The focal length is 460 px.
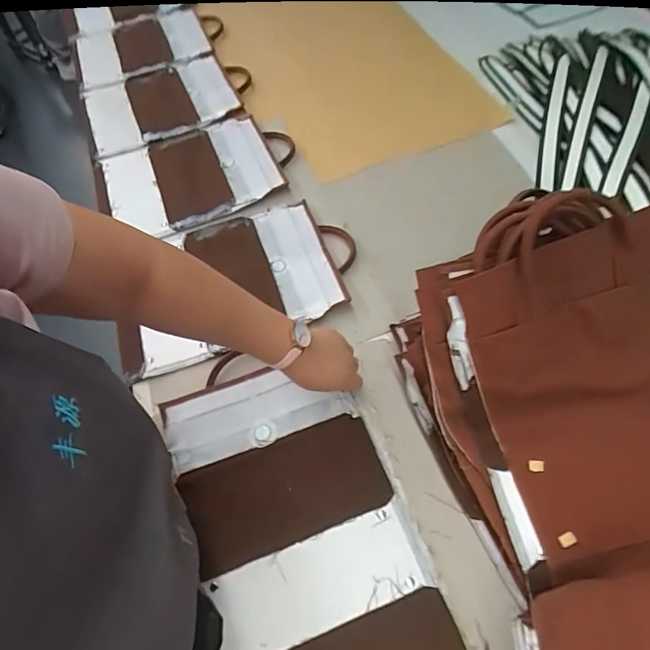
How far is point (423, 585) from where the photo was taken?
0.51 metres

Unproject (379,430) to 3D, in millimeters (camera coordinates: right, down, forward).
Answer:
(71, 137, 603)

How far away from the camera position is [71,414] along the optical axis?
250mm

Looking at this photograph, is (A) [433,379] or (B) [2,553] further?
(A) [433,379]

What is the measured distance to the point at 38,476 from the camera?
218 millimetres

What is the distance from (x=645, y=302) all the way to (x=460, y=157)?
0.50 metres

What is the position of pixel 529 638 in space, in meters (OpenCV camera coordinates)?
(0.180, 0.275, 0.408)

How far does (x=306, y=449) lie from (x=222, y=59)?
1144mm

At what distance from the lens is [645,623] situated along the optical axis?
363 millimetres

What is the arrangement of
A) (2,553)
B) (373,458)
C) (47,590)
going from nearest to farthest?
(2,553) → (47,590) → (373,458)

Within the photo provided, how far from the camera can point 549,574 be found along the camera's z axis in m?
0.46

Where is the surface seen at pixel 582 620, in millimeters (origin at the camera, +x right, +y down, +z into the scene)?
(215, 246, 387)

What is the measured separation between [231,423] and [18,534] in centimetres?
40.2

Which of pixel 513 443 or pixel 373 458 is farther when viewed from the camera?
pixel 373 458

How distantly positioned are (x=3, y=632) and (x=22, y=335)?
0.441 feet

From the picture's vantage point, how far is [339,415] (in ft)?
1.99

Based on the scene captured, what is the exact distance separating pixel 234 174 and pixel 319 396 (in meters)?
0.52

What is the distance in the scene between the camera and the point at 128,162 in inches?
36.02

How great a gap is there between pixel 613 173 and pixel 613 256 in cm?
34.6

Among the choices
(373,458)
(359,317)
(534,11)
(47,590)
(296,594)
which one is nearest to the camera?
(47,590)

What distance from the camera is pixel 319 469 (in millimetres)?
575

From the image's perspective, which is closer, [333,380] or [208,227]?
[333,380]

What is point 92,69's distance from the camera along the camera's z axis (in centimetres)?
111.0
